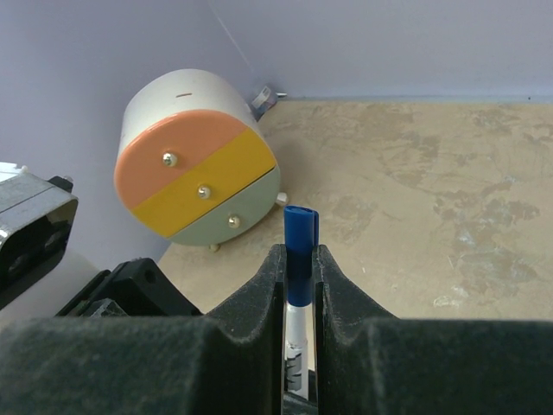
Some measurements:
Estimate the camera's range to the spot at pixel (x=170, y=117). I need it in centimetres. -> approx. 50.2 centimetres
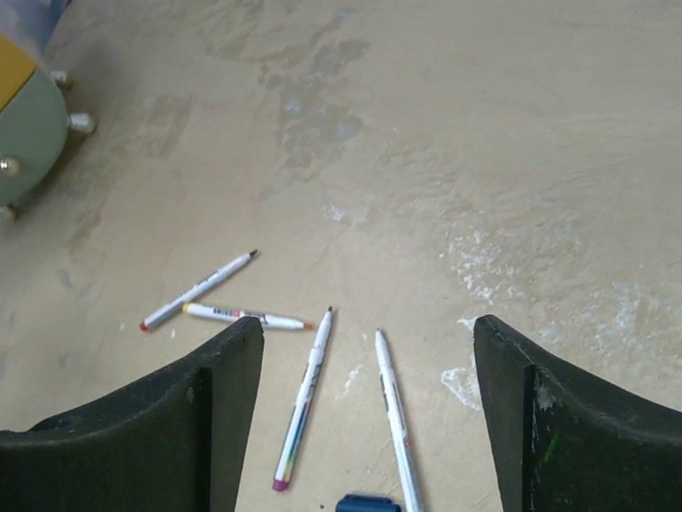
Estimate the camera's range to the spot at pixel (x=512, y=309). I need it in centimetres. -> approx. 31.2 centimetres
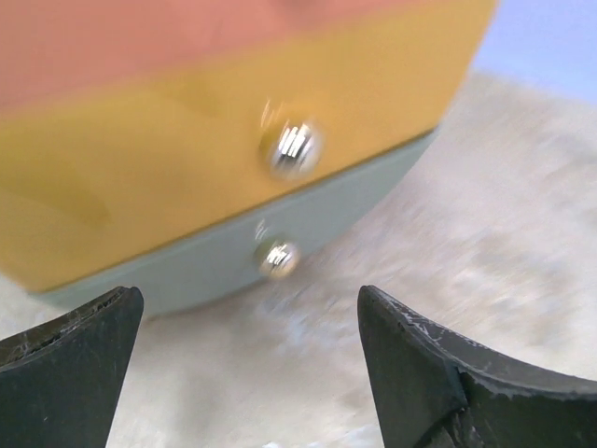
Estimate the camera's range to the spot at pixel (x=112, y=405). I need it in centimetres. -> approx. 11.7 centimetres
